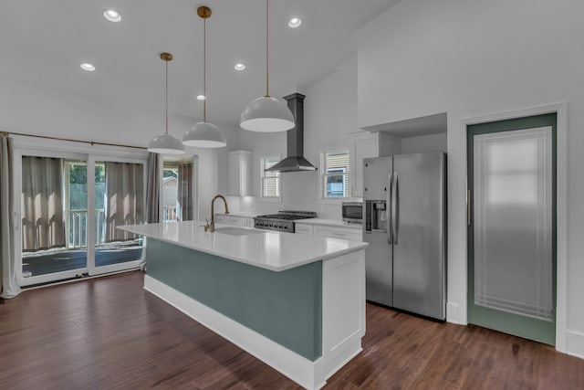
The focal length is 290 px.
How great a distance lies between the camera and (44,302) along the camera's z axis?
146 inches

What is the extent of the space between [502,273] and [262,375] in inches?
96.7

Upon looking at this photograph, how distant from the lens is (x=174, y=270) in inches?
141

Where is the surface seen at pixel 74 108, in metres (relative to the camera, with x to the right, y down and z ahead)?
(-3.39, -1.35, 4.53)

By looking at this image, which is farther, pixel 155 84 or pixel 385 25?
pixel 155 84

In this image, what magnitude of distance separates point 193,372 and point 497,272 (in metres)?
2.94

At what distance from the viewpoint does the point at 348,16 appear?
3.58m

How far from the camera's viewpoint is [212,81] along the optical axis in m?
4.69

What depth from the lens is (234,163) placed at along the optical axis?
6504 mm

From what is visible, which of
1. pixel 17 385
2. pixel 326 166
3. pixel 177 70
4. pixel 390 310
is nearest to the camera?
pixel 17 385

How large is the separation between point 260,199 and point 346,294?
13.9ft

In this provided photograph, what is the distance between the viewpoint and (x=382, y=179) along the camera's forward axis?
11.7 ft

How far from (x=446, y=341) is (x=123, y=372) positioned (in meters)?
2.78

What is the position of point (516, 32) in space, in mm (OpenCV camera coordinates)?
(2092, -1511, 2707)

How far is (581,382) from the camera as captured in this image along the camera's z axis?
6.88ft

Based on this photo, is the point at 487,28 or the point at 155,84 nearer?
the point at 487,28

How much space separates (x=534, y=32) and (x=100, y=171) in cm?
599

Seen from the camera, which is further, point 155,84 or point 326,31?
point 155,84

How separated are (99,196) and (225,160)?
2619 millimetres

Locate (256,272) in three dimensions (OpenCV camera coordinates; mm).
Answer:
(-302, 666, 2500)

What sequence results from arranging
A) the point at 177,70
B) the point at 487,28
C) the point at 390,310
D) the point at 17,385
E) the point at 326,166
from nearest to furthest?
the point at 17,385
the point at 487,28
the point at 390,310
the point at 177,70
the point at 326,166

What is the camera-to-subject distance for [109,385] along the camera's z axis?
210 centimetres

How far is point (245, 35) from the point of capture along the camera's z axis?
3576 millimetres
